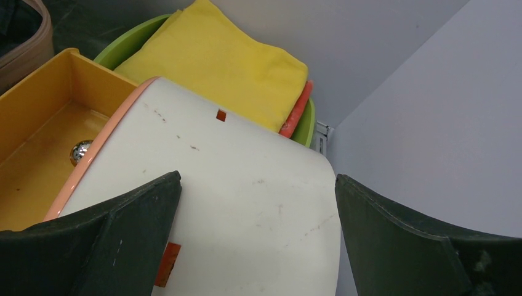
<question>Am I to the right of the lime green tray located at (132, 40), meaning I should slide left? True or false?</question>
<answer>true</answer>
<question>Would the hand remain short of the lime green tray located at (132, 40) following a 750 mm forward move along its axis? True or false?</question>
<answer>false</answer>
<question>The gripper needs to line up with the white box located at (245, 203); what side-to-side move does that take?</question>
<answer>7 mm to the left</answer>
